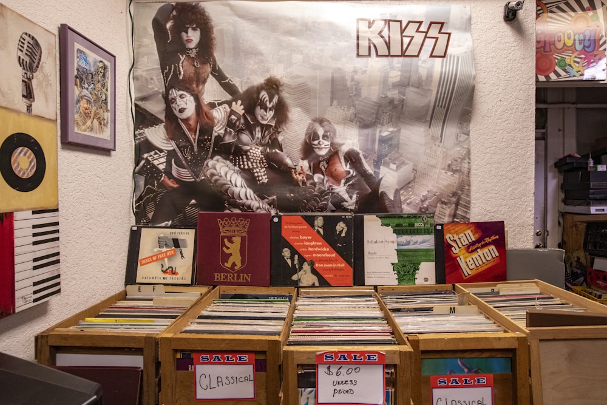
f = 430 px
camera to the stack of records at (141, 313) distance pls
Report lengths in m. 1.52 meters.
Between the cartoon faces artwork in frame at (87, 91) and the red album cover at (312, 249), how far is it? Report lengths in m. 1.03 meters.
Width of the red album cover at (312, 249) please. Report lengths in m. 0.33 meters.
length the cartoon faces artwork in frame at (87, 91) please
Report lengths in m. 0.44 meters.
